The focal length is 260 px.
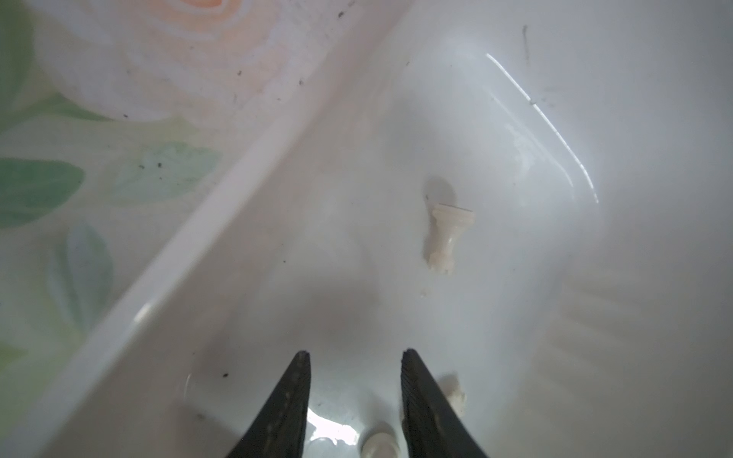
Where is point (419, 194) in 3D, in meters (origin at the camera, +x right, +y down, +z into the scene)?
(0.030, -0.012, 0.122)

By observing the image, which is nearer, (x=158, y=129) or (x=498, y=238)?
(x=158, y=129)

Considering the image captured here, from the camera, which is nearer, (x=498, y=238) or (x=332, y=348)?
(x=332, y=348)

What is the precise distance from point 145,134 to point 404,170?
0.346 ft

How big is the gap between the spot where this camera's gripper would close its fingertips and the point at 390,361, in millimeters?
32

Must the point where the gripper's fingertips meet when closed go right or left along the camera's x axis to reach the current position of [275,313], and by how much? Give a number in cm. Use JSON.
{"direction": "left", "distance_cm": 3.3}

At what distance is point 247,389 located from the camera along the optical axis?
104 millimetres

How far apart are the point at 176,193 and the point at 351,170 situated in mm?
70

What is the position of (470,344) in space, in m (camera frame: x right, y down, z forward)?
(0.057, 0.058, 0.130)

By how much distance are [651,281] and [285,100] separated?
18.6 cm

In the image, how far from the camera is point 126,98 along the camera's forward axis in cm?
9.6

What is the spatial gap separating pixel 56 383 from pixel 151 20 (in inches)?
5.05

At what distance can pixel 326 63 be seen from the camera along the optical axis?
11.3cm

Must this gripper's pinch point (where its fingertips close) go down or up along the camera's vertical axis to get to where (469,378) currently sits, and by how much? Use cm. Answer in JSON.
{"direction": "down", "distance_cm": 2.4}

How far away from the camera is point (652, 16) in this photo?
93 mm

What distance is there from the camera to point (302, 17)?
11.1 cm

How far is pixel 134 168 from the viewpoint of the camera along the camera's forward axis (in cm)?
9.7

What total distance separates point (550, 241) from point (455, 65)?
0.102 m

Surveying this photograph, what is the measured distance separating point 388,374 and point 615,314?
0.114m

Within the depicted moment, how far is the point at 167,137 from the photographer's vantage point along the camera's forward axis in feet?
0.326

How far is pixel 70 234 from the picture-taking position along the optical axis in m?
0.092

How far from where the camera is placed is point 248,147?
0.348 ft

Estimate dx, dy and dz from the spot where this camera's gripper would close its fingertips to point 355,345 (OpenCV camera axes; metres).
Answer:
(0.000, 0.001, 0.021)

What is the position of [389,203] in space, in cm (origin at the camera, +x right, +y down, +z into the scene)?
(1.5, -0.7, 11.9)
